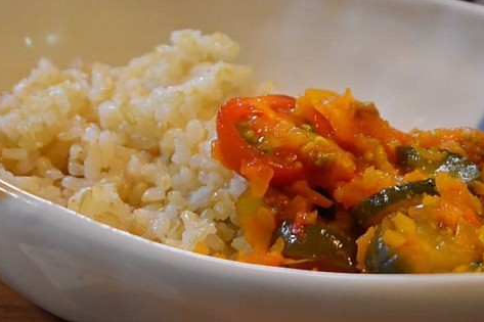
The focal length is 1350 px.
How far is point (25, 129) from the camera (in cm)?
33.5
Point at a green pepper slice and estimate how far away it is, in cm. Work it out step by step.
Location: (391, 200)
Edges: (354, 217), (434, 180)
Apparent size = sqrt((434 - 354)^2 + (217 - 180)^2) = 88 px
True size: about 2.0 cm
Depth = focal length * true size / apparent size = 1350 * 2.0 / 88 = 30.7 cm
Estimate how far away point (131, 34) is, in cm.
39.0
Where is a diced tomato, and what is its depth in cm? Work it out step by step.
Location: (258, 138)
Edges: (233, 98), (287, 184)
Apparent size = sqrt((287 - 233)^2 + (184 - 98)^2) = 102 px
True size: about 2.4 cm
Depth = focal length * true size / apparent size = 1350 * 2.4 / 102 = 31.8 cm
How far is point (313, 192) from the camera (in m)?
0.31
